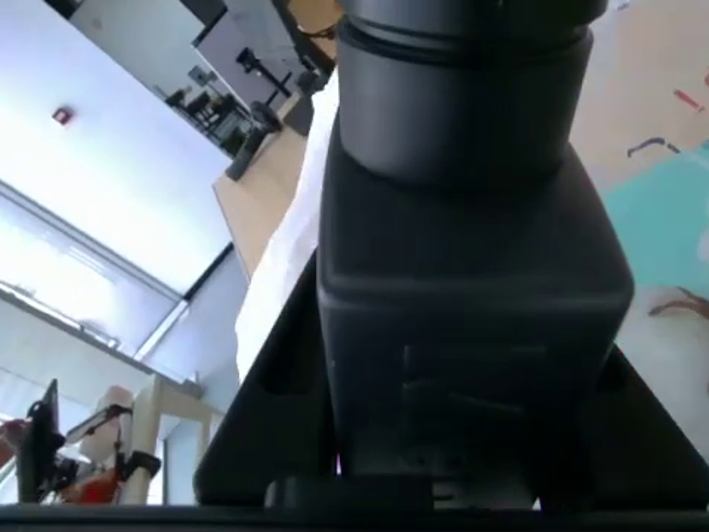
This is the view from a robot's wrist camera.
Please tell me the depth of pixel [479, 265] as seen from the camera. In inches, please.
About 2.3 inches.
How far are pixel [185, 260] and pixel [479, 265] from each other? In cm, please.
About 388.2 centimeters.
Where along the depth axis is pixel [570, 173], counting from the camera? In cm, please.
About 6.8 centimeters.
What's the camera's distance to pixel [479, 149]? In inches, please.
About 2.4 inches.
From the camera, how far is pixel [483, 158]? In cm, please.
About 6.2 centimeters.
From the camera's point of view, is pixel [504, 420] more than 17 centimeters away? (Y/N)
N.
